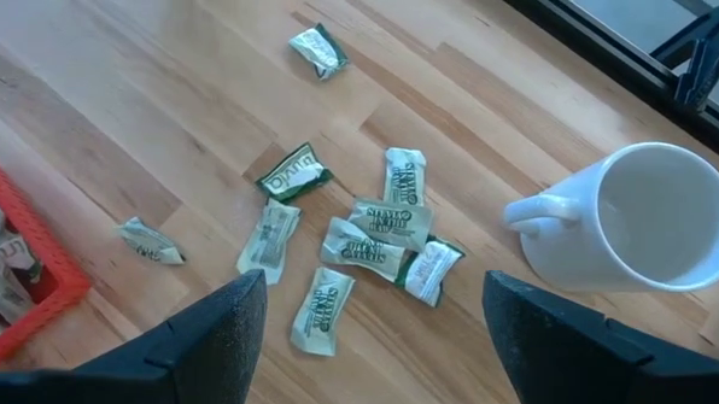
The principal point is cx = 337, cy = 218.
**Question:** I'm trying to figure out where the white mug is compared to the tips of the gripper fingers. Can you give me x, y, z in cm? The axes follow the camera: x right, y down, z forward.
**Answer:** (19.9, -1.1, 18.5)

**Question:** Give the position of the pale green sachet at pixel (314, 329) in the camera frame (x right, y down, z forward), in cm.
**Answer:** (-2.0, 8.0, 28.0)

